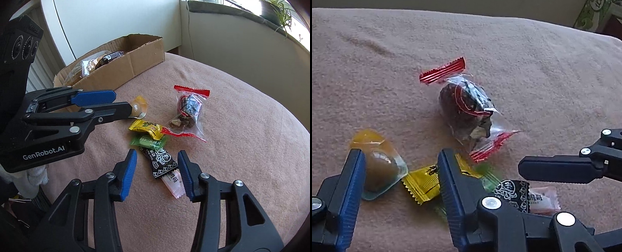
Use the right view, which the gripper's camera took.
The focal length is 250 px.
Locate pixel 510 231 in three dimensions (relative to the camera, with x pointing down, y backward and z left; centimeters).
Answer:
(3.3, -7.5, -1.5)

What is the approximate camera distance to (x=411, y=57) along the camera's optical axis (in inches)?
8.97

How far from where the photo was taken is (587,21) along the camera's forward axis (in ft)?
3.003

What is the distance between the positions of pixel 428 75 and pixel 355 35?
0.331ft

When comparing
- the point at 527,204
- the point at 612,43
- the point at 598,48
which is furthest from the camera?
the point at 612,43

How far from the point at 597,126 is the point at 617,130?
9.5 centimetres

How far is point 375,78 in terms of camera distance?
7.89 inches

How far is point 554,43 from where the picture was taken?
33.6 cm

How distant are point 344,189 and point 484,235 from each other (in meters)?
0.051

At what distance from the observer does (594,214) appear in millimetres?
190

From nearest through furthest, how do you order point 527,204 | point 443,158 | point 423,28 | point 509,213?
point 509,213
point 443,158
point 527,204
point 423,28

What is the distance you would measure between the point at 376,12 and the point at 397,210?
0.735 ft

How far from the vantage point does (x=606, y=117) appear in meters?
0.275

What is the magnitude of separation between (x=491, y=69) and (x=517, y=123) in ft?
0.222

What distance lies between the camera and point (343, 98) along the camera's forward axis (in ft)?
0.583

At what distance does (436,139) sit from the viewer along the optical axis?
0.187 m

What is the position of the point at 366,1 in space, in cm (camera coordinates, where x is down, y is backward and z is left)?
(-35.2, -60.8, 27.3)

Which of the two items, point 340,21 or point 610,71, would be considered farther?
point 610,71

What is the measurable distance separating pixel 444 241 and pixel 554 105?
0.582 ft

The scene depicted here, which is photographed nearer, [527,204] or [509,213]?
[509,213]

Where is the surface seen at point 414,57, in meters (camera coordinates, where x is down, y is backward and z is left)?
(-0.065, -0.230, 0.049)

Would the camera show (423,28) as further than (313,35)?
Yes

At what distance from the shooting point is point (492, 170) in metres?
0.172
